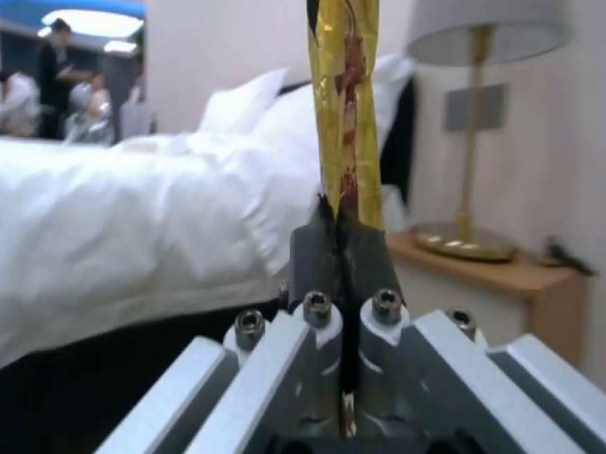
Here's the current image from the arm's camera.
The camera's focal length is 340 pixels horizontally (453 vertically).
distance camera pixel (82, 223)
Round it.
Around 55 cm
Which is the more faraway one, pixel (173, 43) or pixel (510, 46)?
Pixel (173, 43)
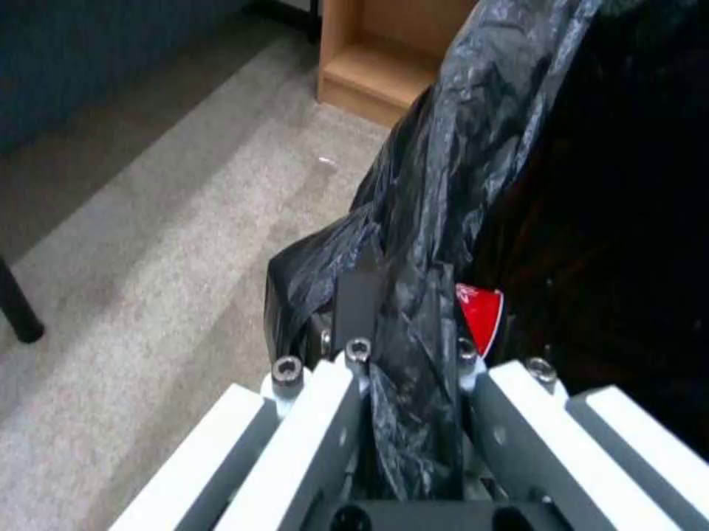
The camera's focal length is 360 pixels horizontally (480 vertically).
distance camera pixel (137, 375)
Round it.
Around 46 cm
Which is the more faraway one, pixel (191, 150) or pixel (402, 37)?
Pixel (402, 37)
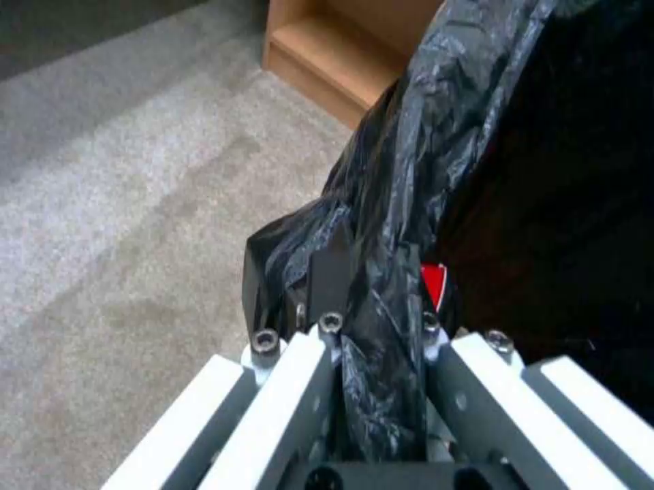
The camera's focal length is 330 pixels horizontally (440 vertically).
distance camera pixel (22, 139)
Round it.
Around 48 cm
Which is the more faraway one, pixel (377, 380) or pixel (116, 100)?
Pixel (116, 100)
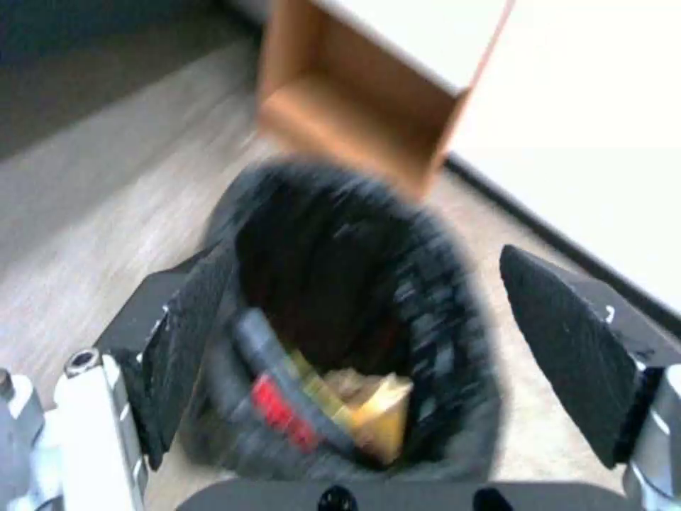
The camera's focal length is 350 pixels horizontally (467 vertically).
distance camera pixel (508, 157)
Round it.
Around 89 cm
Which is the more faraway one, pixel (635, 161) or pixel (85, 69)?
Pixel (635, 161)
